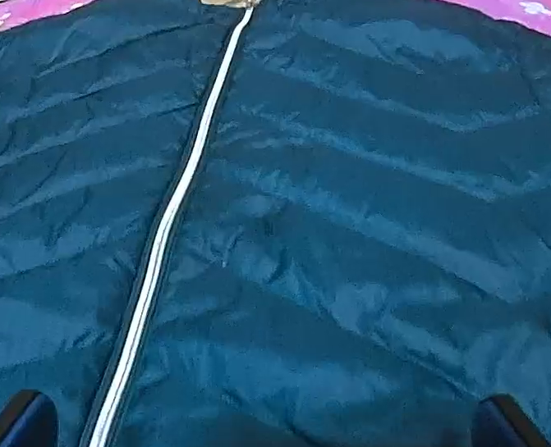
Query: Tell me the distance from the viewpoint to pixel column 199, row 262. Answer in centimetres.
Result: ~21.2 centimetres
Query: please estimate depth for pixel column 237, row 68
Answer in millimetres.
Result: ~327 millimetres
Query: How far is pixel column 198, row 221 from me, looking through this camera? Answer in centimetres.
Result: ~22.8 centimetres
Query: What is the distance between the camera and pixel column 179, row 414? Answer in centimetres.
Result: ~15.9 centimetres
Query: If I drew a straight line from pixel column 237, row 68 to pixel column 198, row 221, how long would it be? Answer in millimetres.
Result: ~144 millimetres
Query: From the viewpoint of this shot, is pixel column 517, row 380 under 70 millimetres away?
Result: no
